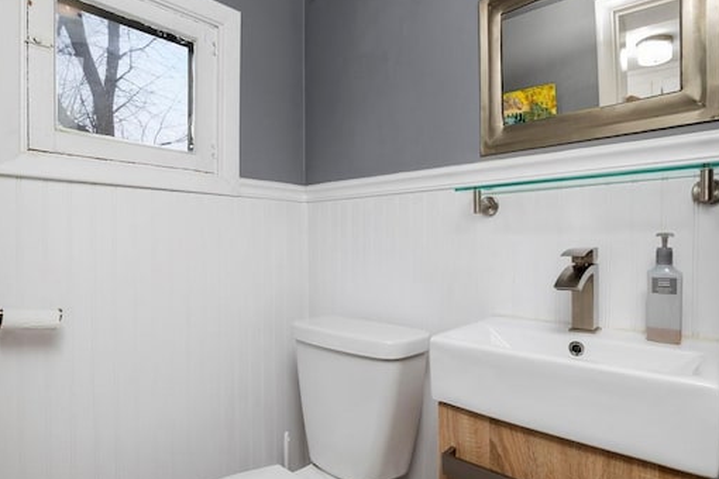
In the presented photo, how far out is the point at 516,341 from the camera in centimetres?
103

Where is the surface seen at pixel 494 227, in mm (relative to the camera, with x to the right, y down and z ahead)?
(376, -33, 1193)

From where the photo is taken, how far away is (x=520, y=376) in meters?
0.77

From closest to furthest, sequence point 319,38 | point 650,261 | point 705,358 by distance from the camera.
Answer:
point 705,358
point 650,261
point 319,38

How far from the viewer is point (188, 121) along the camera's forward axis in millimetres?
1382

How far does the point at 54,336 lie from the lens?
1.09 metres

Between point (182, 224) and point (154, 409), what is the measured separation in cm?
57

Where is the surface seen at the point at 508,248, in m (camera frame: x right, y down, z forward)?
(0.41, 0.03, 1.17)

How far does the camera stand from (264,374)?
154 centimetres

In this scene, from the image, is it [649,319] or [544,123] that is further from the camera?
[544,123]

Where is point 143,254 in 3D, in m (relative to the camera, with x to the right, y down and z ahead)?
(-0.64, 0.04, 1.24)

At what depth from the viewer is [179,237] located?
1.32 metres

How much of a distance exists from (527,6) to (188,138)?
3.51ft

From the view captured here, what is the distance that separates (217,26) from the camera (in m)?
1.42

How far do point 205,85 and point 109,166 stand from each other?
16.7 inches

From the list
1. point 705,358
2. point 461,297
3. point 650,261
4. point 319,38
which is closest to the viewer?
point 705,358

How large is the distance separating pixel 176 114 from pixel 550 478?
1388 mm

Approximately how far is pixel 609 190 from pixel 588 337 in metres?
0.35

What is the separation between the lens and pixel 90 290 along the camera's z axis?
1.15 m

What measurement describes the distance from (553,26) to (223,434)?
157 cm

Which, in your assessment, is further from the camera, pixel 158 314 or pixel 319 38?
pixel 319 38

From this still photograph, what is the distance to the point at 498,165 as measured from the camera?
3.88ft
